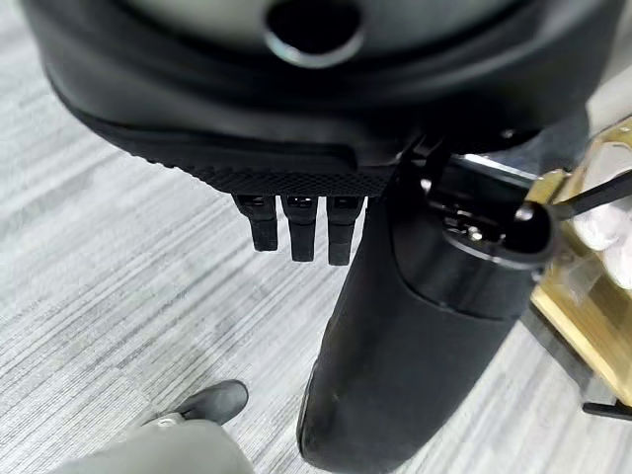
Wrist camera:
Compute the depth of the point at column 359, row 301 in camera coordinates.
1) 5 in
2) 3 in
3) 9 in
4) 2 in
Answer:
2
Compute the depth of the point at column 467, row 342 in camera coordinates.
1) 3 in
2) 5 in
Answer:
1
Compute the depth of the point at column 97, row 328 in camera coordinates.
1) 19 in
2) 12 in
Answer:
1
Compute the depth of the point at column 81, row 244 in camera coordinates.
1) 20 in
2) 5 in
3) 2 in
4) 10 in
Answer:
1
Compute the depth of the point at column 151, row 321 in camera coordinates.
1) 180 in
2) 42 in
3) 87 in
4) 20 in
Answer:
4
